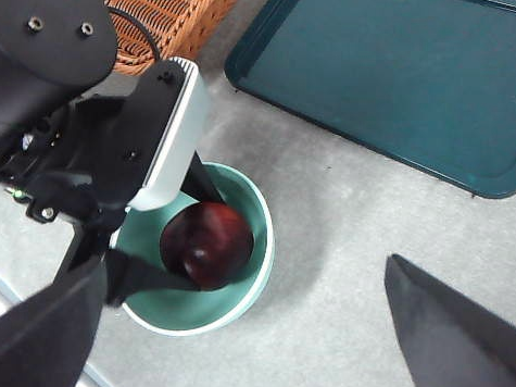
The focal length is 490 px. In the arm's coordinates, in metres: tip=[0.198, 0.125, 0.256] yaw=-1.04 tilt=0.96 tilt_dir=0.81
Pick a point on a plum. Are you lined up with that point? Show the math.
Plum: at (206, 245)
Going straight down, the gripper lands at: (374, 380)
Error right in the picture ~ -0.080 m
Error up in the picture ~ 0.068 m
Picture right, in the arm's axes = (cos(yaw), sin(yaw)) = (cos(-1.04), sin(-1.04)) = (0.506, -0.862)
Picture up, in the arm's axes = (-sin(yaw), cos(yaw)) = (0.862, 0.506)
Move = error right * picture right + error up * picture up = -0.080 * (0.506, -0.862) + 0.068 * (0.862, 0.506) = (0.018, 0.103) m
New position = tip + move = (0.198, 0.125) + (0.018, 0.103) = (0.216, 0.228) m
Length of the move = sqrt(0.018**2 + 0.103**2) = 0.105 m
Lined up (within 0.02 m)? 0.105 >= 0.02, so no
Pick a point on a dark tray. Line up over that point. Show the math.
Dark tray: at (411, 70)
Going straight down, the gripper lands at: (374, 380)
Error right in the picture ~ 0.059 m
Error up in the picture ~ 0.224 m
Picture right, in the arm's axes = (cos(yaw), sin(yaw)) = (cos(-1.04), sin(-1.04)) = (0.506, -0.862)
Picture up, in the arm's axes = (-sin(yaw), cos(yaw)) = (0.862, 0.506)
Move = error right * picture right + error up * picture up = 0.059 * (0.506, -0.862) + 0.224 * (0.862, 0.506) = (0.223, 0.062) m
New position = tip + move = (0.198, 0.125) + (0.223, 0.062) = (0.421, 0.187) m
Length of the move = sqrt(0.223**2 + 0.062**2) = 0.231 m
Lined up already (within 0.02 m)? 0.231 >= 0.02, so no
